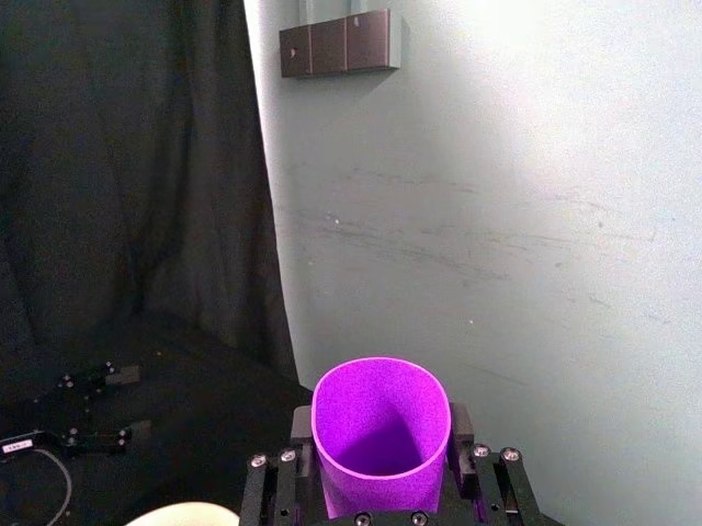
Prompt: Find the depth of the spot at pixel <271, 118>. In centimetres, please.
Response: 97.8 centimeters

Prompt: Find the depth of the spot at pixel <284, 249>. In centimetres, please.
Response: 106.2 centimeters

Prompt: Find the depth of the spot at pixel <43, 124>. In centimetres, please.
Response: 72.5 centimeters

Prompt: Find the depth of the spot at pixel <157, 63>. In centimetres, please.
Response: 82.2 centimeters

